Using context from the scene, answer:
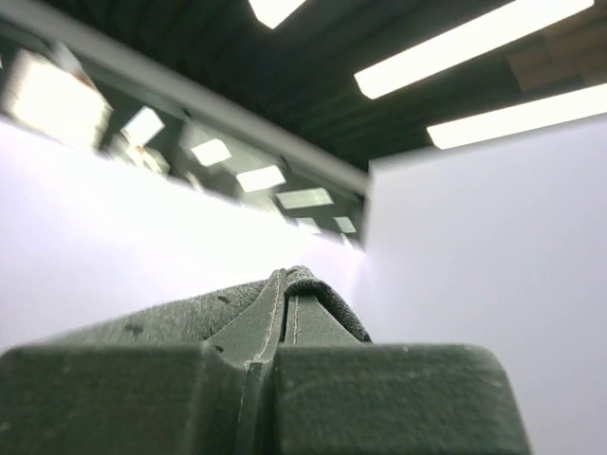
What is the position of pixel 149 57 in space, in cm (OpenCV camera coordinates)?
(-147.1, -161.6, 346.2)

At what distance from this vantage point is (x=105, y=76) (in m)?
3.29

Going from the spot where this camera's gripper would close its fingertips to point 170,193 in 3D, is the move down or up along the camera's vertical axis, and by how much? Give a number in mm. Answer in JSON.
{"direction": "up", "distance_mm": 105}

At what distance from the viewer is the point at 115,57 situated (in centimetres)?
330.3

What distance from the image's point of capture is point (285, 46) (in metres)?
2.80

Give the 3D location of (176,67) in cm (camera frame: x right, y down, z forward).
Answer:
(-123.0, -154.1, 352.1)

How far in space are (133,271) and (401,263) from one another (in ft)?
2.30

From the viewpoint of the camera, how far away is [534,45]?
2091 mm

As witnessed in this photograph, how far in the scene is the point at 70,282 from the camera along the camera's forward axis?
76.5 cm

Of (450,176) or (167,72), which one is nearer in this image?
(450,176)

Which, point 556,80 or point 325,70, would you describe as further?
point 325,70

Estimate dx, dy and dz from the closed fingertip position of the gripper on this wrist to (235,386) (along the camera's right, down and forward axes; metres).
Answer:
(-0.003, 0.000, -0.102)

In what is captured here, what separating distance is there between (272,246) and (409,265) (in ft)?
1.26

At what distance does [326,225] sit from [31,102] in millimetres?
3108

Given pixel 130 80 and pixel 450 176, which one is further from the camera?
pixel 130 80

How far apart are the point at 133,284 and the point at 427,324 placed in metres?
0.72

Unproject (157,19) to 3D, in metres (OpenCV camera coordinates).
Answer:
(-1.163, -1.650, 2.891)

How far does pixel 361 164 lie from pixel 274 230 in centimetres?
362.6

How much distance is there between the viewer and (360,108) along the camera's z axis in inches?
131.30

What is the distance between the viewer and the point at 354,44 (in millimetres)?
2562

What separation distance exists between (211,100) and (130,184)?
323.4 cm

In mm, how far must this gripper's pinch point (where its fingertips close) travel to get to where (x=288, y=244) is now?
918

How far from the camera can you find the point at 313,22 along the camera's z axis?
97.42 inches

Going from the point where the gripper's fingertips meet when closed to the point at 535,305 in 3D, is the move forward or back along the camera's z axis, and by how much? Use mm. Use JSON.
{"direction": "forward", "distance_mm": 605}

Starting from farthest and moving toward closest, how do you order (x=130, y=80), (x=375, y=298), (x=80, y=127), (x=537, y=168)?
(x=130, y=80)
(x=80, y=127)
(x=375, y=298)
(x=537, y=168)

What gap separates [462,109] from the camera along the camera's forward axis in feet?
9.54

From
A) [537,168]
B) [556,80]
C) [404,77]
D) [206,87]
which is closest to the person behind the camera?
[537,168]
